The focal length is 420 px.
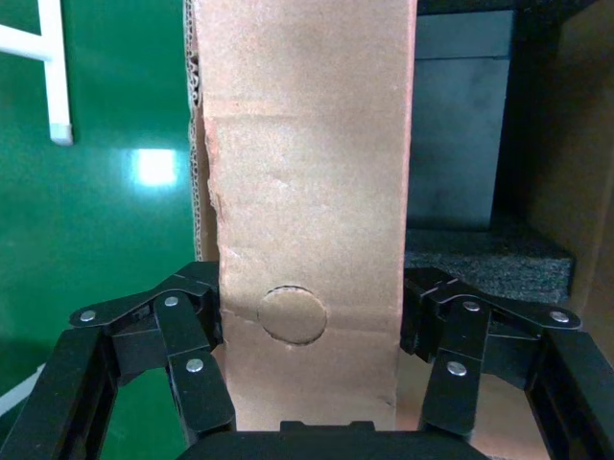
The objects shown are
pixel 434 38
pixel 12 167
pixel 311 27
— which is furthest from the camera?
pixel 12 167

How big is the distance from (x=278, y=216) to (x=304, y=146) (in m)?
0.021

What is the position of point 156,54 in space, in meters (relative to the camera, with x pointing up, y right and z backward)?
(0.557, -0.475, -1.283)

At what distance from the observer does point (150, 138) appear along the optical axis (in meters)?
1.362

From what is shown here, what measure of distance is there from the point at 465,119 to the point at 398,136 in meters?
0.353

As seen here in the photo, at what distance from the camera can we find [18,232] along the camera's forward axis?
1.558 metres

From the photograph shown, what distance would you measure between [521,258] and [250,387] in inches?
12.04

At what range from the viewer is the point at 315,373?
128mm

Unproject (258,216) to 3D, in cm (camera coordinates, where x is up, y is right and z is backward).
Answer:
(0.4, -1.4, -11.8)

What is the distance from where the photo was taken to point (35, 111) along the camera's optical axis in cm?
140.8

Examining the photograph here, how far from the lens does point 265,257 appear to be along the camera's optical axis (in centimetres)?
12.1

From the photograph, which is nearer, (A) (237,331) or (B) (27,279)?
(A) (237,331)

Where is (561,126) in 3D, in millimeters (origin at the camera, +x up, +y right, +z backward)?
(92, 226, -392)

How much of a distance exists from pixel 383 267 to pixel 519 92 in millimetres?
435

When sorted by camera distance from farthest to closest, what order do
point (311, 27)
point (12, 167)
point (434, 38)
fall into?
point (12, 167) → point (434, 38) → point (311, 27)

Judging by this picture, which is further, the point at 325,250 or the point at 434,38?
the point at 434,38

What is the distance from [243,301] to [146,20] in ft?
4.618

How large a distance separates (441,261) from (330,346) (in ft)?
0.921

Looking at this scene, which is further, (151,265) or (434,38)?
(151,265)

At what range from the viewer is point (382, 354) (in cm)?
12.5

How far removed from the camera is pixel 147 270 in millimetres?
1499

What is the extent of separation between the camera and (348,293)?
0.121m

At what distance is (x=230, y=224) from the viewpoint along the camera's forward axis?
0.119 m
